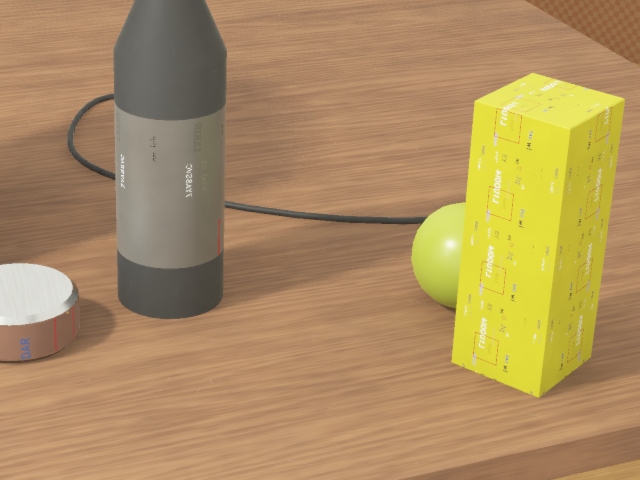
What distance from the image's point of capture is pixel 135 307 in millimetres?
1115

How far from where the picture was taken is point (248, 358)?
1.07 meters

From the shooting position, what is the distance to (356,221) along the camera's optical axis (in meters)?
1.26

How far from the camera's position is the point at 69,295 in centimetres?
106.3

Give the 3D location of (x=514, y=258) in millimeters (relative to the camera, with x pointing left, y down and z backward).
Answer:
(-124, 12, -1010)

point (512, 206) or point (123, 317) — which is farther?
point (123, 317)

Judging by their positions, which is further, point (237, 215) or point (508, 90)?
point (237, 215)

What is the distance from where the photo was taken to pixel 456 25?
1.73 m

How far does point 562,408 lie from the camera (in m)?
1.03

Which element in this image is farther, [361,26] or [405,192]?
[361,26]

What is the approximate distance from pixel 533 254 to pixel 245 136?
476mm

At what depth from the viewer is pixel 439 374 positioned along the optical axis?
105.8 centimetres

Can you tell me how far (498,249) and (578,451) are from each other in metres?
0.14

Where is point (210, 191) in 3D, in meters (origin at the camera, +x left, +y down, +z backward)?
(0.075, -0.033, -1.083)

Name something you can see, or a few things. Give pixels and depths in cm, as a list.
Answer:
- box [535, 230]: 99.2 cm

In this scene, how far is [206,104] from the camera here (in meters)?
1.05

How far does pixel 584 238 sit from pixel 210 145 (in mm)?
257

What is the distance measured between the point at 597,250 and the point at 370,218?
26.5cm
